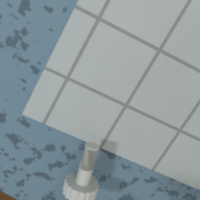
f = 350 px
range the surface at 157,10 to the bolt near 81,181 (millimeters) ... 98
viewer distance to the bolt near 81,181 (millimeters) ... 193
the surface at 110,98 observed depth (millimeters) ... 187
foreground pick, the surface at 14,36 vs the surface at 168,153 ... surface at 14,36
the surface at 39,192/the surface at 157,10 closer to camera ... surface at 157,10
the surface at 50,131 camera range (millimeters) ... 196
